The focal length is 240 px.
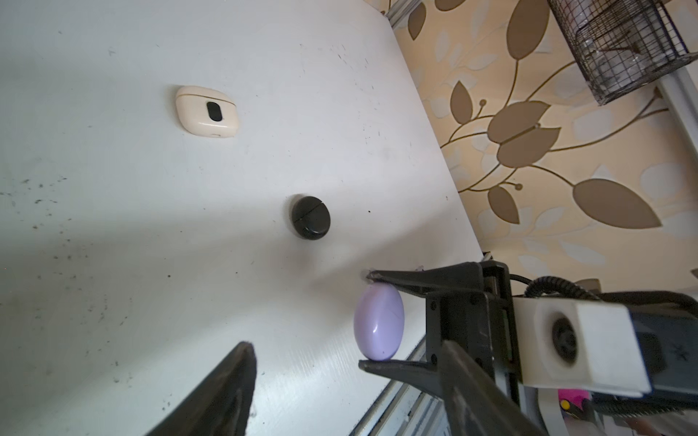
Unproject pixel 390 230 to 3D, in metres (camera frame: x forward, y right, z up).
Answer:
(0.407, 0.069, -0.020)

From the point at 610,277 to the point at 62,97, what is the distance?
3.024 feet

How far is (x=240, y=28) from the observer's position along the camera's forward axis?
32.0 centimetres

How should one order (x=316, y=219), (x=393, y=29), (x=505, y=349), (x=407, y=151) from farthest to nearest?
1. (x=393, y=29)
2. (x=407, y=151)
3. (x=316, y=219)
4. (x=505, y=349)

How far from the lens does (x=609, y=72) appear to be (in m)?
0.41

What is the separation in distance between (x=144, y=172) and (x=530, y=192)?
0.77 m

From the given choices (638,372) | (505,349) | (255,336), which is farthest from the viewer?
(255,336)

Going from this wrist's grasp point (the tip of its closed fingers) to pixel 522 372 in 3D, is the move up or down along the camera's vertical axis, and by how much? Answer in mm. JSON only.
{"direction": "down", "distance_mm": 45}

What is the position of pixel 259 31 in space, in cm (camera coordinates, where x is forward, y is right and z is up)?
(34.2, -12.6, 24.5)

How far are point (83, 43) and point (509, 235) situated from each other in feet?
2.75

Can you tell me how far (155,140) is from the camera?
0.21 m

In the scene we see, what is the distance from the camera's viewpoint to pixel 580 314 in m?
0.11

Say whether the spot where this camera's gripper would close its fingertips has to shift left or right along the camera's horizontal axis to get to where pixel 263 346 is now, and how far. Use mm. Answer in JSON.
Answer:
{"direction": "left", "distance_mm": 77}

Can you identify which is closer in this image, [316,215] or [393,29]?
[316,215]

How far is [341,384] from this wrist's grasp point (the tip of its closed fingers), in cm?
20.6

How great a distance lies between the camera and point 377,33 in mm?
637

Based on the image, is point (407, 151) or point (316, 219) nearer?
point (316, 219)

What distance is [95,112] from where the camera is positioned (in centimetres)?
19.1

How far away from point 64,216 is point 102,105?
90 millimetres

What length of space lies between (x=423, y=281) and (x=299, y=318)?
142 millimetres

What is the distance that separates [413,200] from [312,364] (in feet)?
1.12

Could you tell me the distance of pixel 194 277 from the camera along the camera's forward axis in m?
0.20

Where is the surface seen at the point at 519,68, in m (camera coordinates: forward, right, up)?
(0.602, 0.422, 0.344)

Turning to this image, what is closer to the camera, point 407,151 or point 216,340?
point 216,340

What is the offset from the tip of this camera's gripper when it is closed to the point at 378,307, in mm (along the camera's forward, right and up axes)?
(66, 20, -4)

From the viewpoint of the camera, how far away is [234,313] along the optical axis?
8.42 inches

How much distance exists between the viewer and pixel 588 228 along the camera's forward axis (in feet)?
1.87
